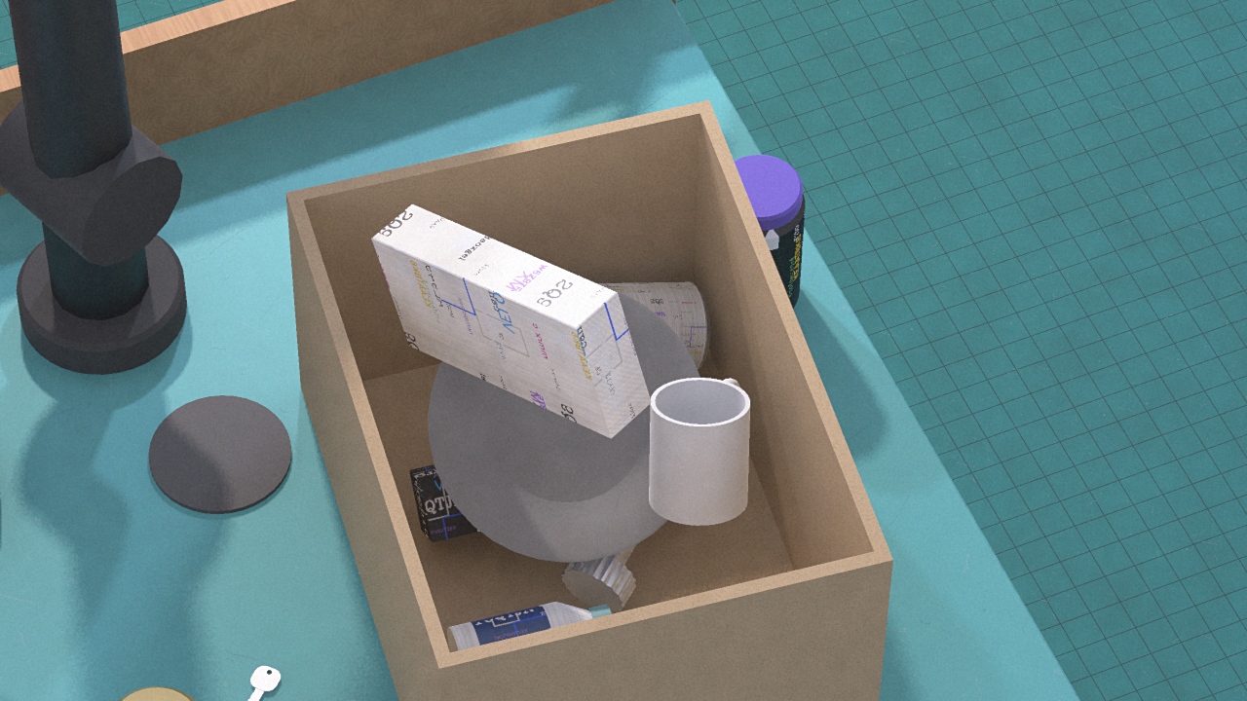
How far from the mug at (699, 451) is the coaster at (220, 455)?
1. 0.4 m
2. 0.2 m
1. 0.4 m
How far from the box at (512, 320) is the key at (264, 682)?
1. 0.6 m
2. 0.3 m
2. 0.3 m
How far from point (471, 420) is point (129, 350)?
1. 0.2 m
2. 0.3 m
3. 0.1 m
2. 0.3 m
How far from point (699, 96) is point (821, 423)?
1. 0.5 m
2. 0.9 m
1. 0.5 m
